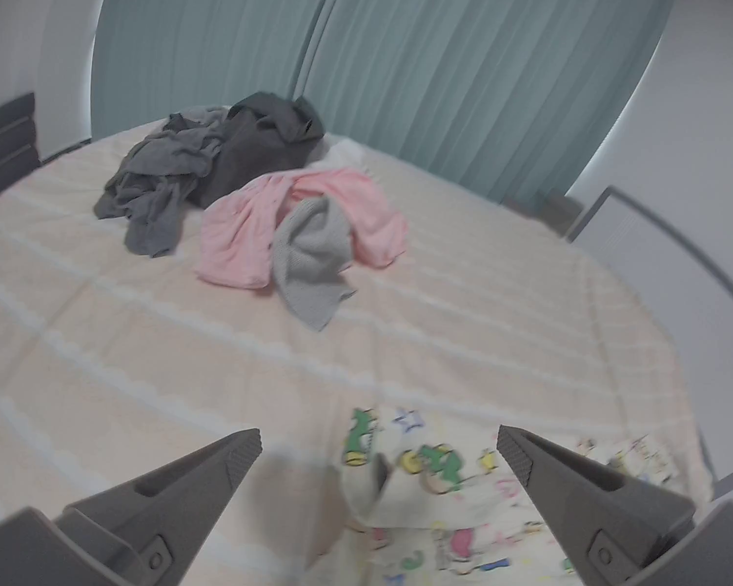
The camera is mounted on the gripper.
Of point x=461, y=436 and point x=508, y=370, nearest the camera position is point x=461, y=436.
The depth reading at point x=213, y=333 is 8 inches.
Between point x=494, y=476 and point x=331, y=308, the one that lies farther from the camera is point x=331, y=308.
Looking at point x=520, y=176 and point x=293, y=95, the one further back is point x=520, y=176.
